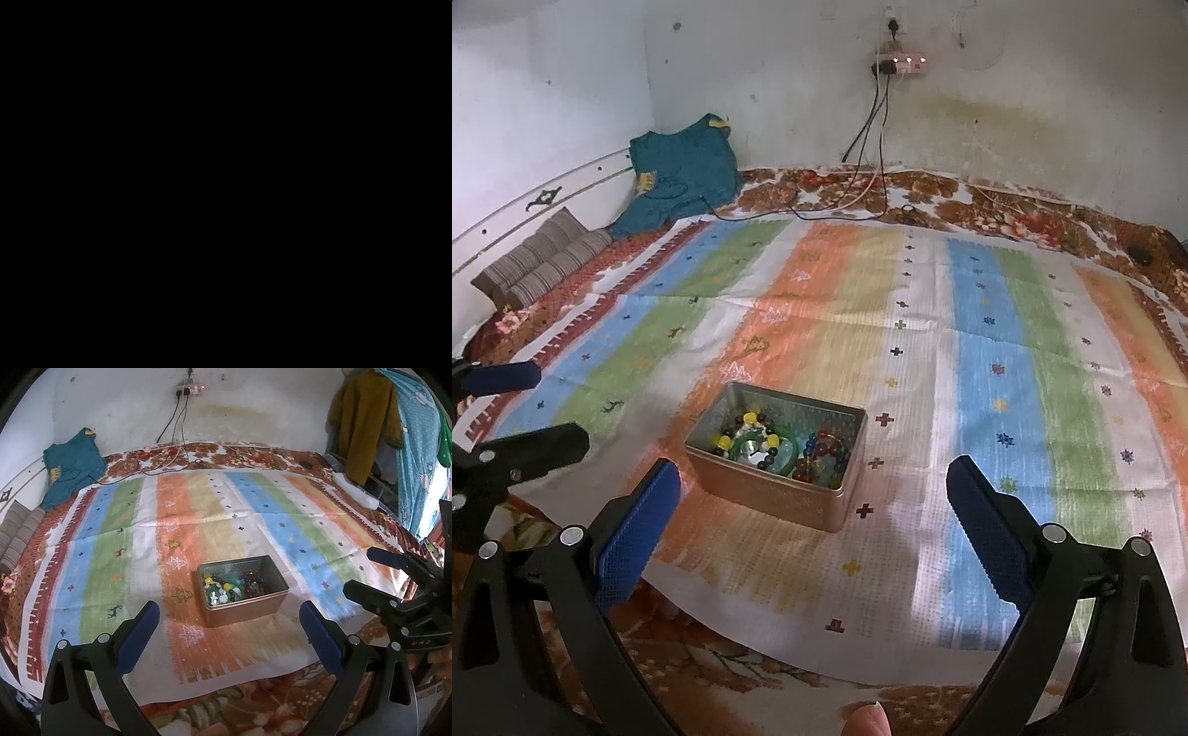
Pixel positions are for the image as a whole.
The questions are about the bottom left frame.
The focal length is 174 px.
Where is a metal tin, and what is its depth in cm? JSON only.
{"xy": [248, 611], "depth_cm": 27.7}
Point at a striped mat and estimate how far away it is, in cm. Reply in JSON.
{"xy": [113, 544], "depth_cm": 38.4}
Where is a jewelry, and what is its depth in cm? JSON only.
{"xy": [233, 589], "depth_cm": 33.1}
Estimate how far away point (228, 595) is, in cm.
32.6
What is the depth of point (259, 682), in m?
0.175
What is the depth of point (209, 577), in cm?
33.2
